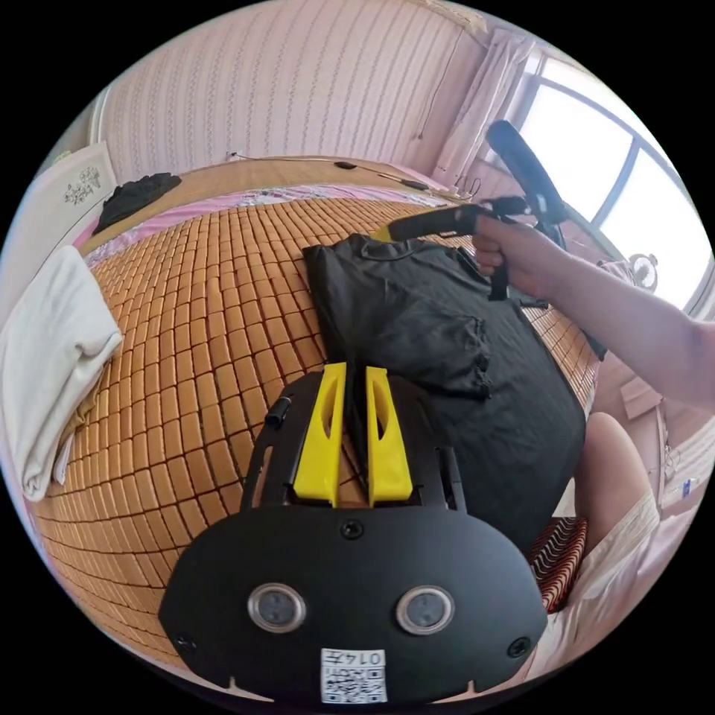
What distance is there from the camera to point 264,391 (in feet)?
0.648

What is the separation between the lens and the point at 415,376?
0.231 meters

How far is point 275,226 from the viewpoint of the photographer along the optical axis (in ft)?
1.209

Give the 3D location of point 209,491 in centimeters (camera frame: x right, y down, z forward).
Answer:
(-13.5, 11.4, 13.9)

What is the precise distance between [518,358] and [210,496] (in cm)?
45.6

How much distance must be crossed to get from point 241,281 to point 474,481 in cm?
39.2

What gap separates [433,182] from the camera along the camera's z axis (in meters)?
1.064

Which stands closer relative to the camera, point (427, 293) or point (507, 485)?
point (507, 485)

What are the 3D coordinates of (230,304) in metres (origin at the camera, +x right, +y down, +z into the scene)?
(-0.168, -0.078, 0.238)

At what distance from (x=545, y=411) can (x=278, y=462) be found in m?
0.385

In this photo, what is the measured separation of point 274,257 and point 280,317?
140 mm

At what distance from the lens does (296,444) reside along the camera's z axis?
7.4 centimetres

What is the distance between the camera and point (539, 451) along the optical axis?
22.0 centimetres

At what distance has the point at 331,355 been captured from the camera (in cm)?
22.9

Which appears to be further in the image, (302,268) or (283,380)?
(302,268)

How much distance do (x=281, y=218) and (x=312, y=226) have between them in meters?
0.086

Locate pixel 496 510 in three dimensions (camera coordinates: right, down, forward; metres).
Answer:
(0.156, 0.166, 0.173)

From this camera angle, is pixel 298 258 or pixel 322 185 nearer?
pixel 298 258

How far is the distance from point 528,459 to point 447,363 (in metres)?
0.178

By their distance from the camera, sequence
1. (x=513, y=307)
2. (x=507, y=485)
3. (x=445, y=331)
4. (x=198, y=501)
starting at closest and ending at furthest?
(x=198, y=501) < (x=507, y=485) < (x=445, y=331) < (x=513, y=307)

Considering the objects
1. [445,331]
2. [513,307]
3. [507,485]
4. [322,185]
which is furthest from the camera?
[322,185]

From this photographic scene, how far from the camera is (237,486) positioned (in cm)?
14.9

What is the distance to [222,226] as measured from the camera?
343mm
